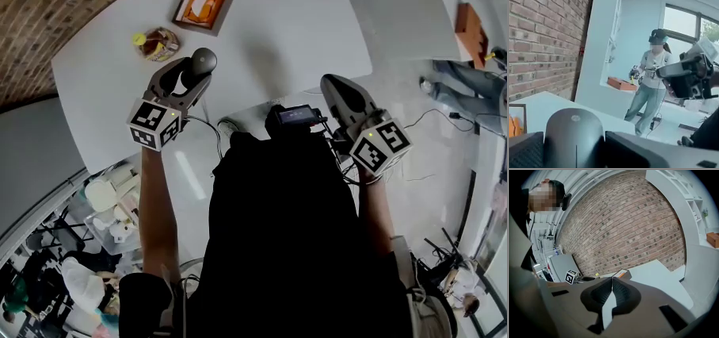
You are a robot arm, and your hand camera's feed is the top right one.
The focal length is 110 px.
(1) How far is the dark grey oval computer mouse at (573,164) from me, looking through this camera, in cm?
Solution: 7.1 cm
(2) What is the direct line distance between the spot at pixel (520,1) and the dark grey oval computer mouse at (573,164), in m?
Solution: 0.641 m
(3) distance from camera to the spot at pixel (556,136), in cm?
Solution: 8.4 cm
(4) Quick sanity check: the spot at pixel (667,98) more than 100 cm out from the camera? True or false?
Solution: True
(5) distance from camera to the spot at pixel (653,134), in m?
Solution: 1.998 m
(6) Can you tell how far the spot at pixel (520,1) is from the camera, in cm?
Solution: 32.5 cm
